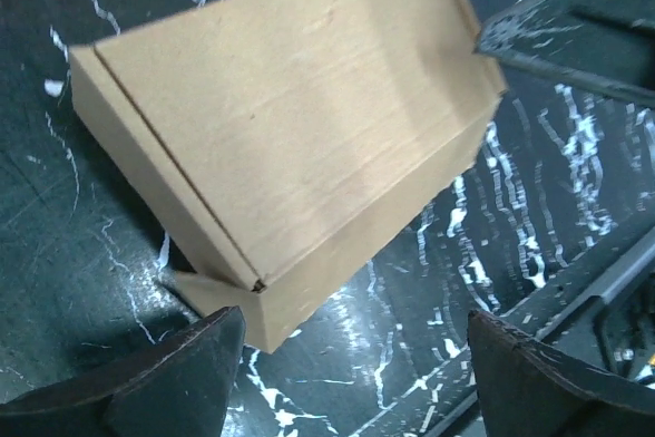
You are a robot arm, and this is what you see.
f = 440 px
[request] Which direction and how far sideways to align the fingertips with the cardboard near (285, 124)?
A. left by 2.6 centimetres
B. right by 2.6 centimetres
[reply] A. left by 2.6 centimetres
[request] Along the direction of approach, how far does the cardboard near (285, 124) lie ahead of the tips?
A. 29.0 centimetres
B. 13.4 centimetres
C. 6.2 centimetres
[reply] C. 6.2 centimetres
